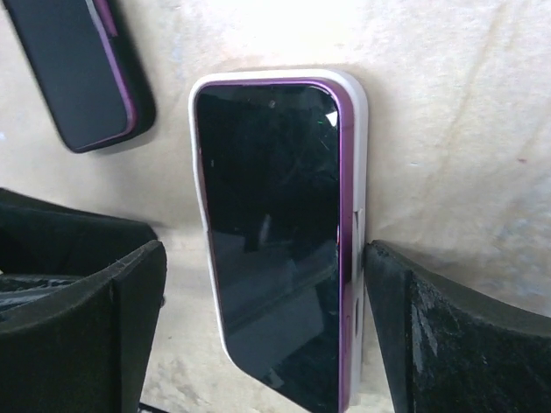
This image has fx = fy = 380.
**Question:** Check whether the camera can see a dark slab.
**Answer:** Yes

